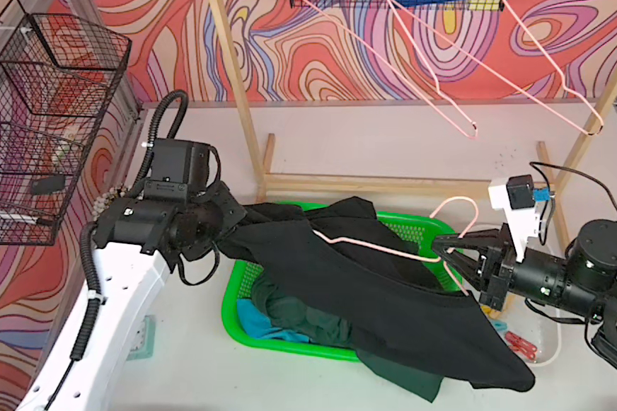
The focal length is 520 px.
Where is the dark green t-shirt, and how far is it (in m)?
(282, 312), 0.779 m
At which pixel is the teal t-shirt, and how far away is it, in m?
(258, 325), 0.800 m
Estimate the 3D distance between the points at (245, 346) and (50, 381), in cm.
39.3
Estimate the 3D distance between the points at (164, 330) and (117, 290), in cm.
46.9
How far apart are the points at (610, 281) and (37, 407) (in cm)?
51.9
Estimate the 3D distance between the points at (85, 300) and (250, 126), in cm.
49.0
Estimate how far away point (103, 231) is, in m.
0.51
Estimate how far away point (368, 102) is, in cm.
126.6
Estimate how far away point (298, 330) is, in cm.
79.7
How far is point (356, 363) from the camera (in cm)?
76.1
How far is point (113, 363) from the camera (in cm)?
44.6
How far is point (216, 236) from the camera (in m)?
0.69
